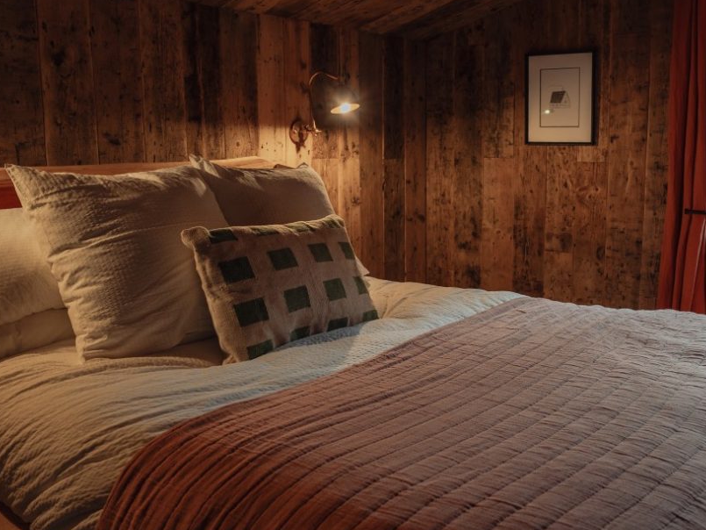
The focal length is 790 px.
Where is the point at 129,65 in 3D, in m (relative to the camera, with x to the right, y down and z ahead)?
(-0.77, -0.69, 2.78)

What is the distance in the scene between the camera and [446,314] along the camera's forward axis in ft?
7.62

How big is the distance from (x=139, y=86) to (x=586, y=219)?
6.91 feet

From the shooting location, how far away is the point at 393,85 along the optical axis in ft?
13.0

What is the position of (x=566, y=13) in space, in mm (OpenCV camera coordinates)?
(993, -1165, 3626)

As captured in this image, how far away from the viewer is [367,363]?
182cm

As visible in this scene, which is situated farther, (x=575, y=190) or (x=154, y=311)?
(x=575, y=190)

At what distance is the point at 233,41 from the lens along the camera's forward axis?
3.13 meters

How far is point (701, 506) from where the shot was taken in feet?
3.93

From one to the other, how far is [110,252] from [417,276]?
2442mm

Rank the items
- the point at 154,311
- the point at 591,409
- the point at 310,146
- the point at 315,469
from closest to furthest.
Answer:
the point at 315,469 → the point at 591,409 → the point at 154,311 → the point at 310,146

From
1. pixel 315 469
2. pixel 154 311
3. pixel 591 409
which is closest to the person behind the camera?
pixel 315 469

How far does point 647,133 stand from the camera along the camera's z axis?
3.48m

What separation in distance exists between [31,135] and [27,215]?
52 cm

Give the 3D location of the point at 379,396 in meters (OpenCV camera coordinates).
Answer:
(0.05, 0.26, 1.60)

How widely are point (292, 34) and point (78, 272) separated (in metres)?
1.76

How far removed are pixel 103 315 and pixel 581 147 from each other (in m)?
2.50

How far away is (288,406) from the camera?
1.53 metres

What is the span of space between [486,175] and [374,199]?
593mm

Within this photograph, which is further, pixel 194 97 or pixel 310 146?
pixel 310 146

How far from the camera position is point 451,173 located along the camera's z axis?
4.12 meters

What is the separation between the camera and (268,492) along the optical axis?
48.2 inches

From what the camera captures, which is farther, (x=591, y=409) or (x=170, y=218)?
(x=170, y=218)
